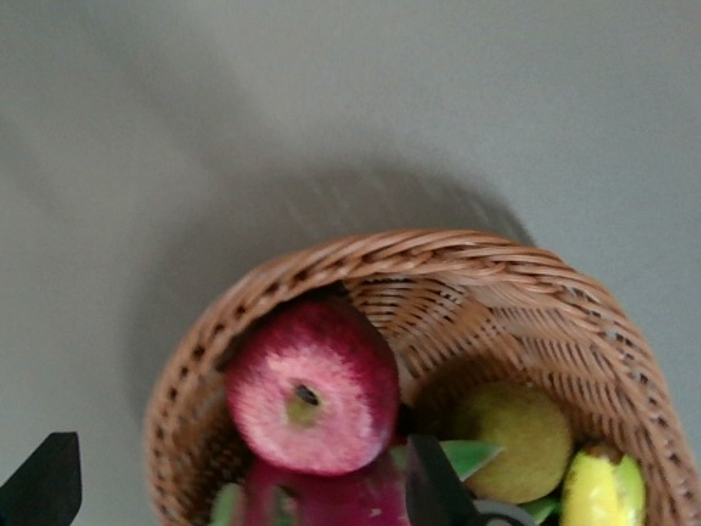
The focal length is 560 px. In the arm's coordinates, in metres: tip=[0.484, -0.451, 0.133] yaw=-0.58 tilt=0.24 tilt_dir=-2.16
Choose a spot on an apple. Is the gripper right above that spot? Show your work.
Apple: at (311, 389)
Going straight down, the gripper lands at: (252, 362)
Error right in the picture ≈ 0.023 m
Error up in the picture ≈ -0.010 m
Picture right, in the arm's axes = (cos(yaw), sin(yaw)) = (cos(-0.58), sin(-0.58)) = (0.836, -0.548)
Picture up, in the arm's axes = (-sin(yaw), cos(yaw)) = (0.548, 0.836)
Move = error right × picture right + error up × picture up = 0.023 × (0.836, -0.548) + (-0.010) × (0.548, 0.836) = (0.014, -0.021) m
New position = tip + move = (0.484, -0.451) + (0.014, -0.021) = (0.498, -0.472) m
Distance to move = √(0.014² + (-0.021)²) = 0.025 m
Lined up (within 0.02 m)? 0.025 ≥ 0.02, so no
